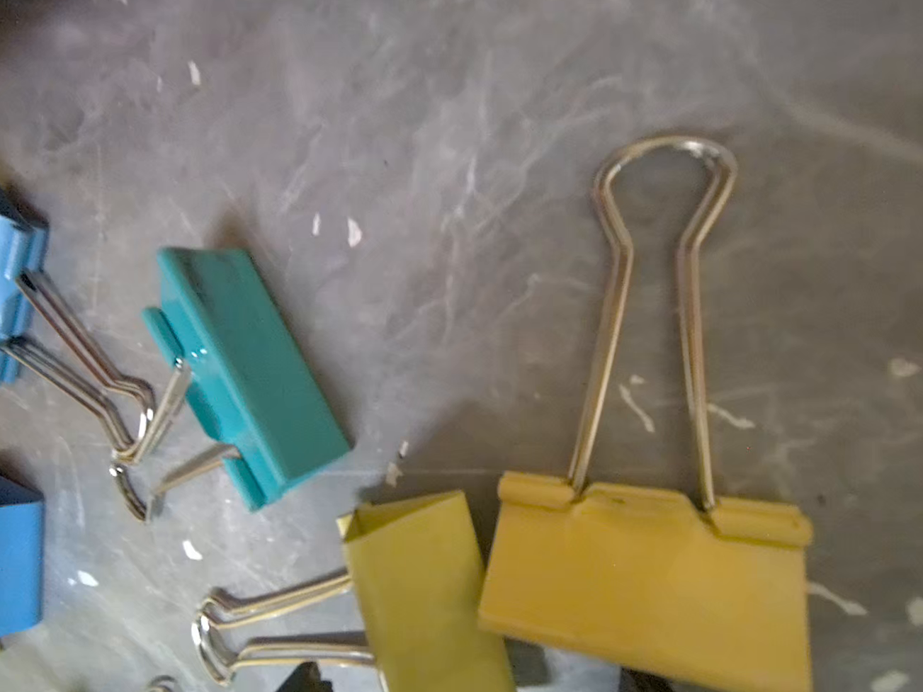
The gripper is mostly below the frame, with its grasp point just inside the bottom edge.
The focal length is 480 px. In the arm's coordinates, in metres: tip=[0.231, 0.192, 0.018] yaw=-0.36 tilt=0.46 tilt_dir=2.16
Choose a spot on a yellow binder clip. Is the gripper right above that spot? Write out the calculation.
Yellow binder clip: pixel (637, 580)
Where the gripper would land: (468, 688)
Error right in the picture ≈ 0.030 m
Error up in the picture ≈ 0.027 m
Picture right, in the arm's axes = (cos(yaw), sin(yaw)) = (cos(-0.36), sin(-0.36)) = (0.936, -0.352)
Picture up, in the arm's axes = (-sin(yaw), cos(yaw)) = (0.352, 0.936)
Move = error right · picture right + error up · picture up = 0.030 · (0.936, -0.352) + 0.027 · (0.352, 0.936) = (0.038, 0.015) m
Goal = tip + move = (0.231, 0.192) + (0.038, 0.015) = (0.269, 0.207) m
Distance to move = √(0.038² + 0.015²) = 0.041 m
Lined up (within 0.02 m)? 0.041 ≥ 0.02, so no
